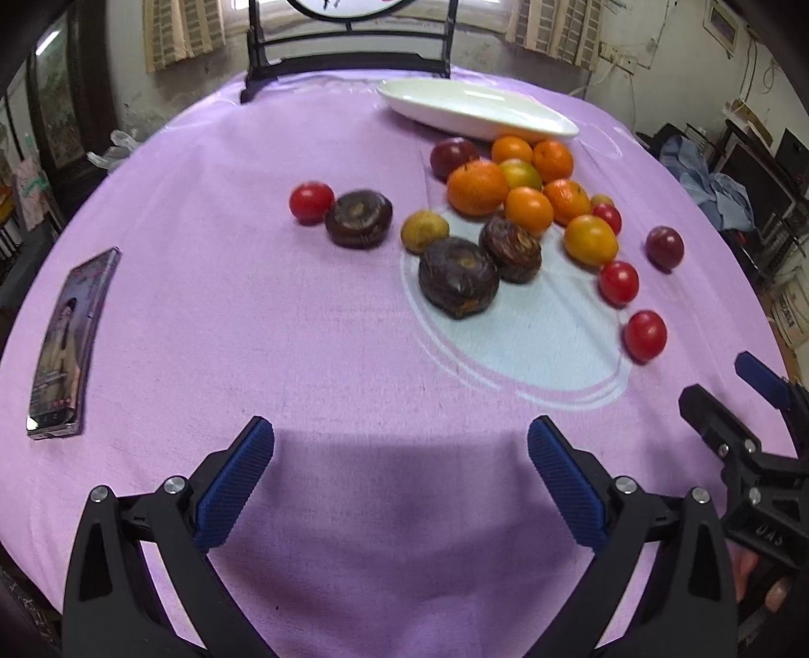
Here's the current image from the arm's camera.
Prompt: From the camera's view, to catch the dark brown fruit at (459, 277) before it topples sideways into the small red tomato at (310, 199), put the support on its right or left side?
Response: left

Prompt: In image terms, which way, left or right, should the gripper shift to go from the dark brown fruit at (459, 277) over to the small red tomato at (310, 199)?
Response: left

